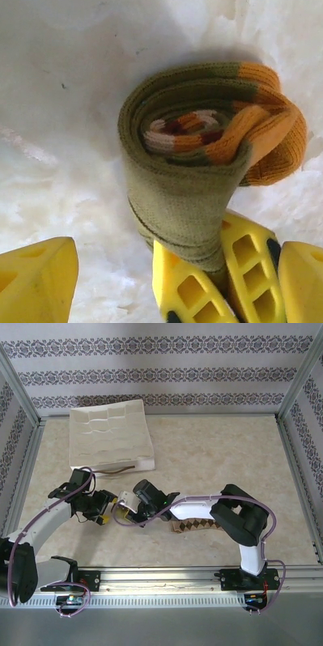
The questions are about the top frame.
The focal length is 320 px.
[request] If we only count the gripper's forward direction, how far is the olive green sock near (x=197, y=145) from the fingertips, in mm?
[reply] 33 millimeters
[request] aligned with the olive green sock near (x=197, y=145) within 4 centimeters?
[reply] yes
